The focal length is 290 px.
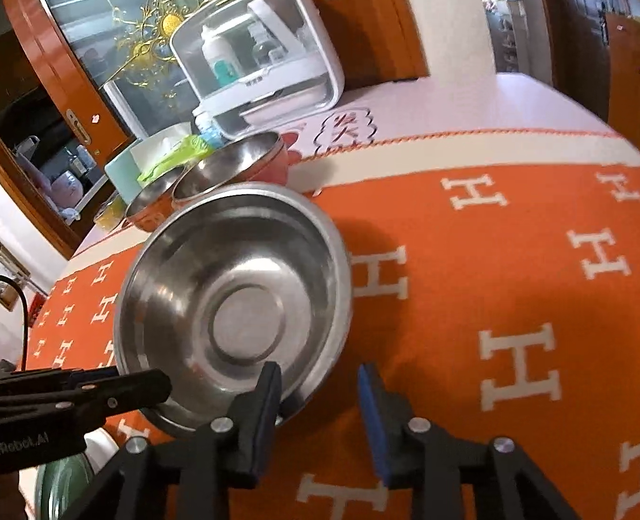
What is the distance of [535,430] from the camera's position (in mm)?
92

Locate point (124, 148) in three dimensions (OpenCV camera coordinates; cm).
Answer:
(-37.7, -23.0, 44.5)

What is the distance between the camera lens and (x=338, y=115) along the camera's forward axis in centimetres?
44.2

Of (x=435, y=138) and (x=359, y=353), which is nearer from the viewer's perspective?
(x=359, y=353)

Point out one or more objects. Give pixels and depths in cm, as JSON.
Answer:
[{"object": "steel bowl", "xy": [231, 300], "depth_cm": 18.9}]

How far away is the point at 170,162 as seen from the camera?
0.43 metres

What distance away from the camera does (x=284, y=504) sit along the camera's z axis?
0.353 feet

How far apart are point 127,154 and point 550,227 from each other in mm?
636

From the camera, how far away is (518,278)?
0.491 feet

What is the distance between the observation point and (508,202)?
19.4cm

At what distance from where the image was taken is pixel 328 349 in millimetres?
115

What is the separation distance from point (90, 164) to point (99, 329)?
1675 mm

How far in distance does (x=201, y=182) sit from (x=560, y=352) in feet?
1.12

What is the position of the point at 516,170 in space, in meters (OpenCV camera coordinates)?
(0.180, -0.089, 0.215)

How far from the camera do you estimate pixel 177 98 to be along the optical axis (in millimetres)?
613

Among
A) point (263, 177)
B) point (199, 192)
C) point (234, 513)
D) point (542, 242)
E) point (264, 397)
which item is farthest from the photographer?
point (199, 192)

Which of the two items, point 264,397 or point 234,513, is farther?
point 234,513

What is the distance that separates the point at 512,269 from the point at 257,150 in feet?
0.84
